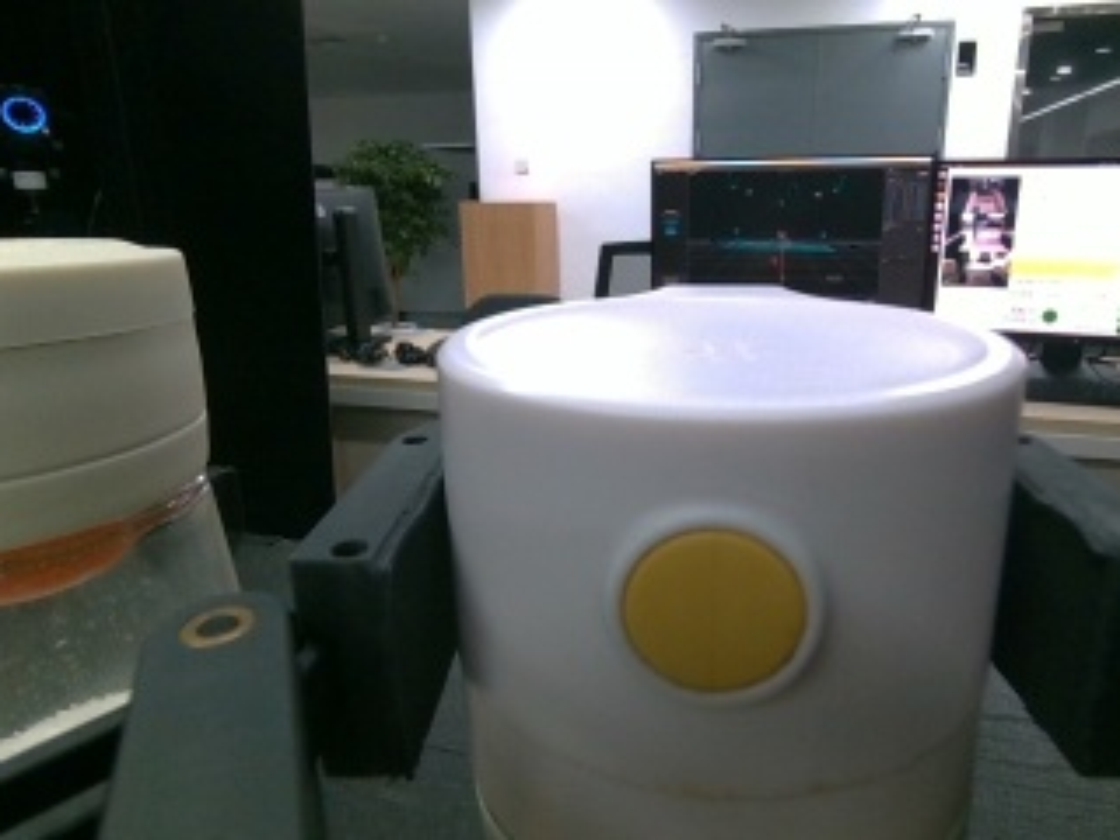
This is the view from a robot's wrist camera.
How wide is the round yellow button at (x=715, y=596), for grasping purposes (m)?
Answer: 0.014m wide.
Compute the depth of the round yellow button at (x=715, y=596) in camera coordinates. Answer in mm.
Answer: Maybe 60mm.
